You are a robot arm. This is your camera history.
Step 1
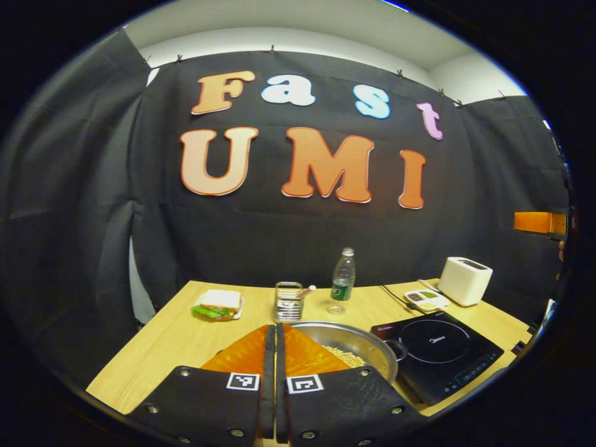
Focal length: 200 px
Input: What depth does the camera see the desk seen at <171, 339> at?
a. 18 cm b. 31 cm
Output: b
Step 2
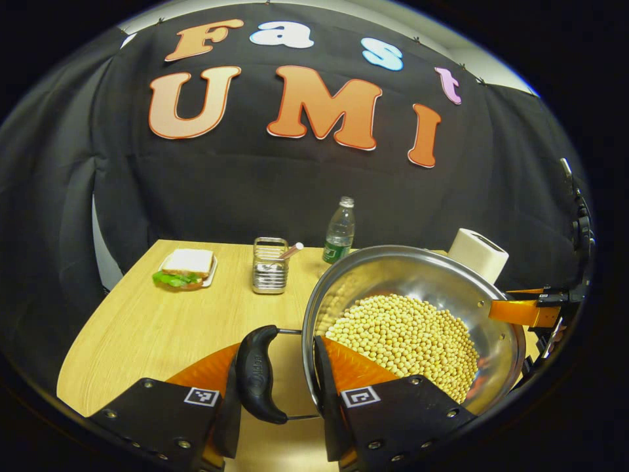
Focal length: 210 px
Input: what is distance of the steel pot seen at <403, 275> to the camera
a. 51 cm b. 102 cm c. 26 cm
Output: c
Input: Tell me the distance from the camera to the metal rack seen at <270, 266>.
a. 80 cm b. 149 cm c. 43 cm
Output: c
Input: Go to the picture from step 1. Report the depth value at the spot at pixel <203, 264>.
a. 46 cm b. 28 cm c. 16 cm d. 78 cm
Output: d
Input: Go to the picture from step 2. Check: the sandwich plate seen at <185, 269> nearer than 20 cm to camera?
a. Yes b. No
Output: b
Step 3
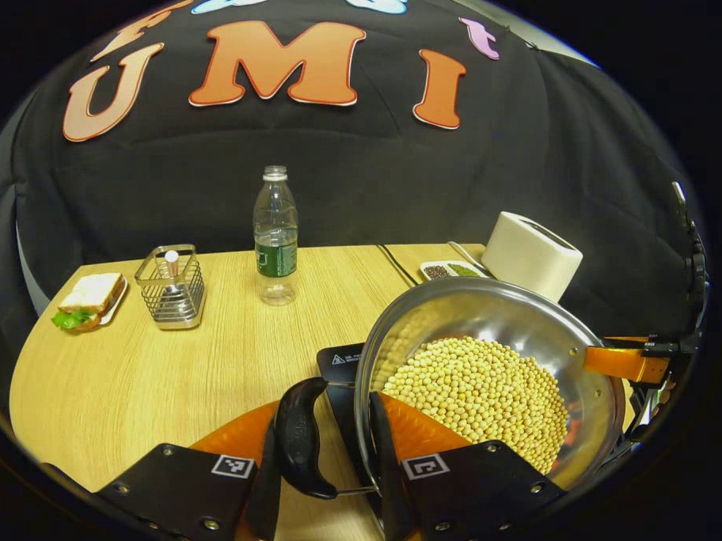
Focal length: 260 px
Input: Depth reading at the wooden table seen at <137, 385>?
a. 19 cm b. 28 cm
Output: a
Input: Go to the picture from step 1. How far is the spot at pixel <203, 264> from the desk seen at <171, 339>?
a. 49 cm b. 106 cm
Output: a
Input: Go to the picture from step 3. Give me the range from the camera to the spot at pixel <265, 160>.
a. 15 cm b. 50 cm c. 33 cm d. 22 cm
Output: b
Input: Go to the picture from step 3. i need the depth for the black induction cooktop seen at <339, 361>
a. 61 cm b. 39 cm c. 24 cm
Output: c
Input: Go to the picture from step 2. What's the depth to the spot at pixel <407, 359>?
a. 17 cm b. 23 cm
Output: a
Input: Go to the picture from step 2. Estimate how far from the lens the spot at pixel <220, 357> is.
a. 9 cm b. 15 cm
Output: a
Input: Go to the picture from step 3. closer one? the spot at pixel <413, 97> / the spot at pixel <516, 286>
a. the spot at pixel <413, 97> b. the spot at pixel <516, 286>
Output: b
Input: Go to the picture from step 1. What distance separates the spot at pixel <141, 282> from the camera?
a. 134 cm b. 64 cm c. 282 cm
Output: b
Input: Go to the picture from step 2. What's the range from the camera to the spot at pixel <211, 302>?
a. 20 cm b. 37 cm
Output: b
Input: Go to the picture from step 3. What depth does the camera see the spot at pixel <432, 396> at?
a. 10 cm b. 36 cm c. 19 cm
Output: c
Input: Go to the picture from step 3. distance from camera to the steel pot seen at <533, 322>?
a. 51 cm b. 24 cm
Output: b
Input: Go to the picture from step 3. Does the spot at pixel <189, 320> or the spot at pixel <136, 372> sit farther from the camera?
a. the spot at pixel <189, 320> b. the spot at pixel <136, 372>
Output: a
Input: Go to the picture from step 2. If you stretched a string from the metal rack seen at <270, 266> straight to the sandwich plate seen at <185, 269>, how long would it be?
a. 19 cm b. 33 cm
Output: a
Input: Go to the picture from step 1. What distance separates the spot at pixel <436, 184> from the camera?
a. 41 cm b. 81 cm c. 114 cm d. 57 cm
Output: b
